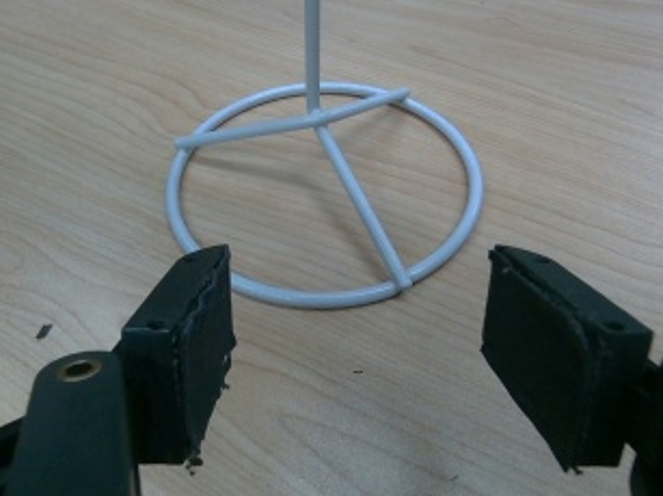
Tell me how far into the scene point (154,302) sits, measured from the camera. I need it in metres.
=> 0.075 metres
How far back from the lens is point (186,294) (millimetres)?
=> 79 millimetres
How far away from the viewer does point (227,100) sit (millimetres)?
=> 245 millimetres
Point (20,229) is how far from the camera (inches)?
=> 7.5 inches
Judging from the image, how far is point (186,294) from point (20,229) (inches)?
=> 6.1 inches
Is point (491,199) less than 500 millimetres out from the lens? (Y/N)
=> Y
